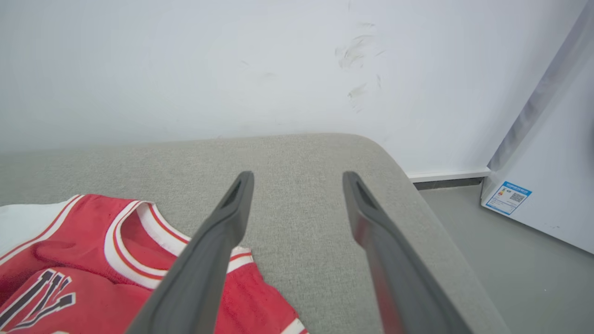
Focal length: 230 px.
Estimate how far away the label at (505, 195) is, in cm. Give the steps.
True size ≈ 7.6 cm
Edges: (498, 189), (518, 206)
Apparent size = √((518 − 498)² + (206 − 189)²) = 26 px
Distance from the camera = focal length × true size / apparent size = 230 × 7.6 / 26 = 67.2 cm
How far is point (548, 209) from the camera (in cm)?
61.8
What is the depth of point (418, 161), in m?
0.73
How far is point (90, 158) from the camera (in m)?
0.36
